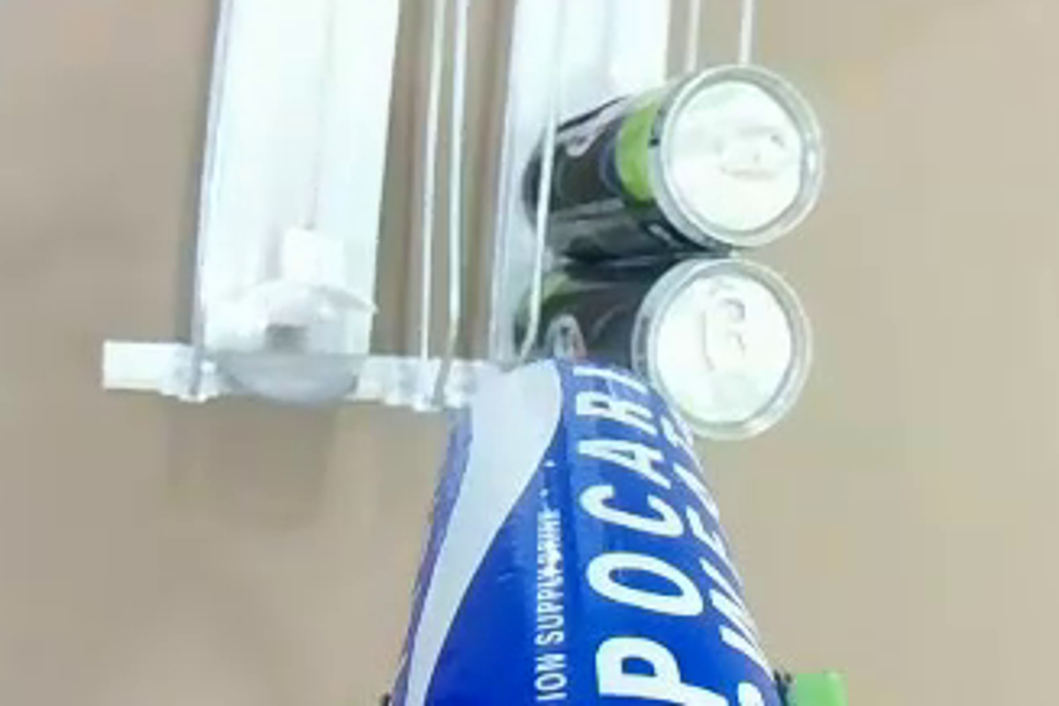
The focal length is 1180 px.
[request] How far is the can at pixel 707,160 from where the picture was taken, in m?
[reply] Around 0.34 metres
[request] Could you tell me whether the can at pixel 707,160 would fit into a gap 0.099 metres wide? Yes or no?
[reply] Yes
